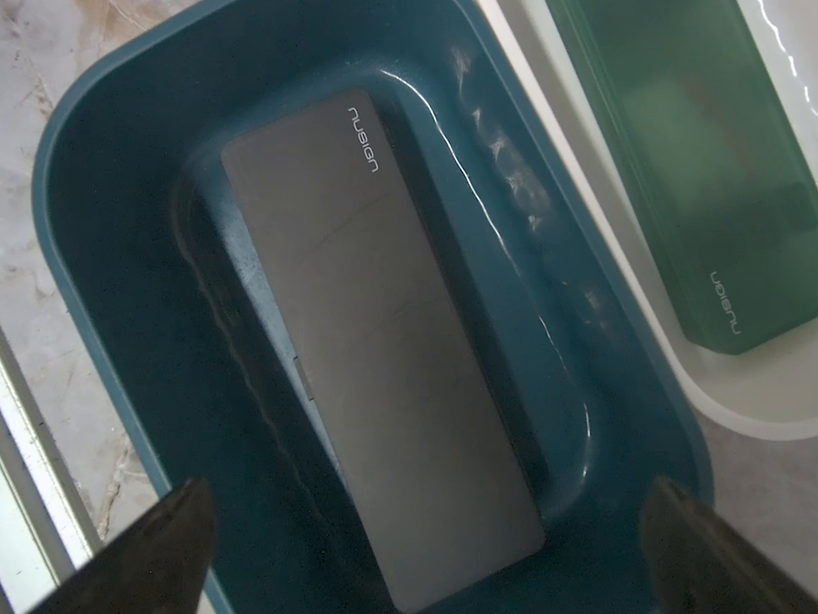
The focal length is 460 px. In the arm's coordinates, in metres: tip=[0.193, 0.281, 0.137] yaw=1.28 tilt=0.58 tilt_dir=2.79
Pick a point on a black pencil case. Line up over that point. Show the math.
Black pencil case: pixel (387, 350)
Where the gripper would land: (422, 404)
Error right in the picture ~ -0.015 m
Error up in the picture ~ 0.021 m
Picture right, in the arm's axes = (cos(yaw), sin(yaw)) = (cos(1.28), sin(1.28)) = (0.287, 0.958)
Picture up, in the arm's axes = (-sin(yaw), cos(yaw)) = (-0.958, 0.287)
Move = error right * picture right + error up * picture up = -0.015 * (0.287, 0.958) + 0.021 * (-0.958, 0.287) = (-0.024, -0.008) m
New position = tip + move = (0.193, 0.281) + (-0.024, -0.008) = (0.169, 0.273) m
Distance to move = sqrt((-0.024)**2 + (-0.008)**2) = 0.025 m
Already lined up (within 0.02 m)? 0.025 >= 0.02, so no
